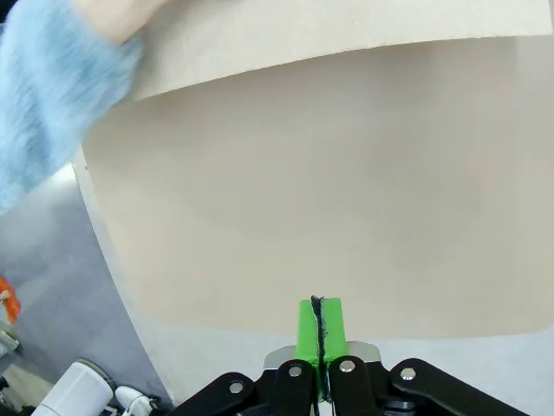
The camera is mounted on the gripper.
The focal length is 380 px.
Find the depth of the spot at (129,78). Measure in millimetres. 240mm.
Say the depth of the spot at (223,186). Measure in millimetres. 420mm.
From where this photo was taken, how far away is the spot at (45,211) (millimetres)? 1854mm.
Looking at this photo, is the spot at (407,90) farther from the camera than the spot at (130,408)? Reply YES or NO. NO.
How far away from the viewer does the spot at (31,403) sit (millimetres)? 3497mm.
